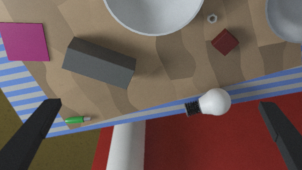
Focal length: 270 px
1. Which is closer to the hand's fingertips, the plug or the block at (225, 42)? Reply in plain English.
It would be the block.
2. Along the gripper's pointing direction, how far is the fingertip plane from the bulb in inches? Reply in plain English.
Approximately 9.1 inches.
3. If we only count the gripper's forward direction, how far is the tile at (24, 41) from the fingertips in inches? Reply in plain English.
Roughly 10.1 inches.
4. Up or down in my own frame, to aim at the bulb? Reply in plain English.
Move down in the image.
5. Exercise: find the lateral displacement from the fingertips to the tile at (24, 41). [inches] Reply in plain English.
Maybe 8.3 inches to the left.
